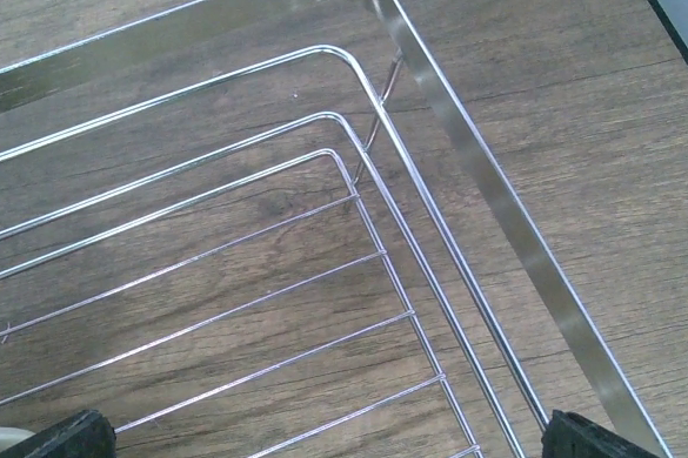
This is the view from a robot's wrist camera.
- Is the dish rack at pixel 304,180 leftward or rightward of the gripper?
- Hmm, left.
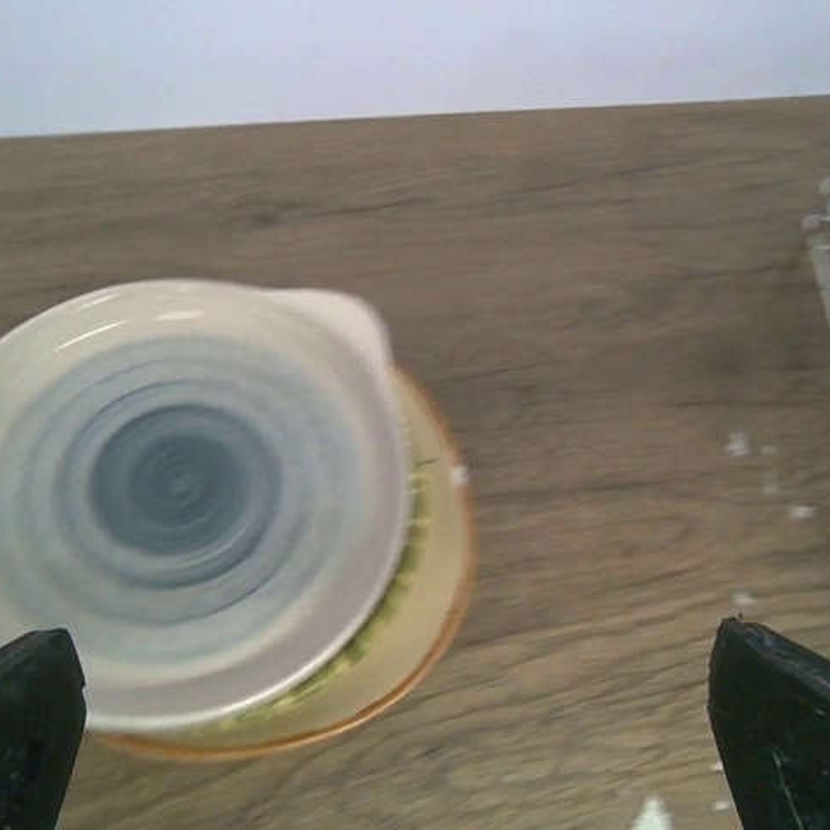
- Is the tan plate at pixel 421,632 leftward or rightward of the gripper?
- Hmm, right.
